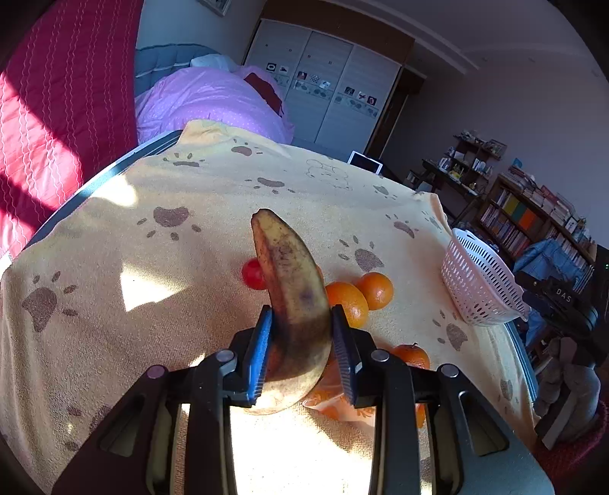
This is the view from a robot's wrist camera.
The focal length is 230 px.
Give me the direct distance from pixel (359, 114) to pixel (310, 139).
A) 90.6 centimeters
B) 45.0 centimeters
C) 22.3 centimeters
A)

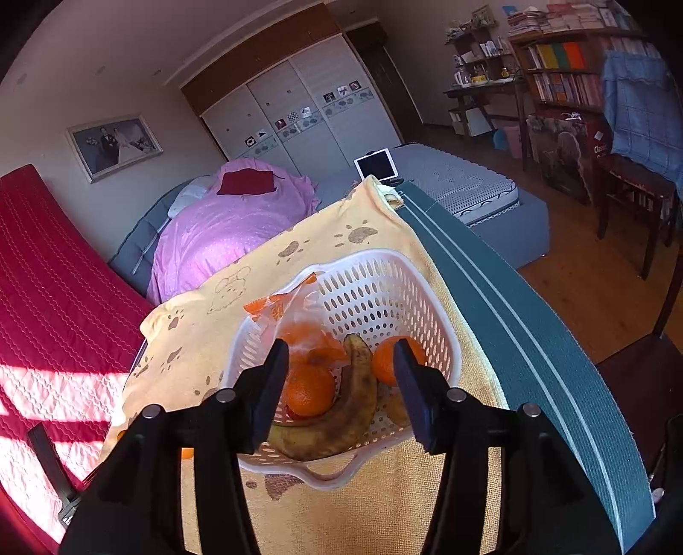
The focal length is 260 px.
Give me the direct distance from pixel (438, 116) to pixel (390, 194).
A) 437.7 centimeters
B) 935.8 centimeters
A)

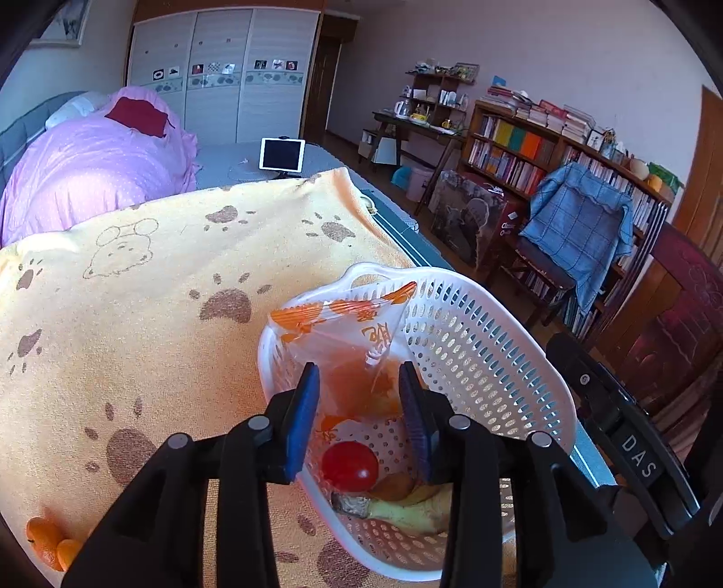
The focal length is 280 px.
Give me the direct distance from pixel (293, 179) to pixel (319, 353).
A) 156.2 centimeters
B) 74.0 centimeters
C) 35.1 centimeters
C)

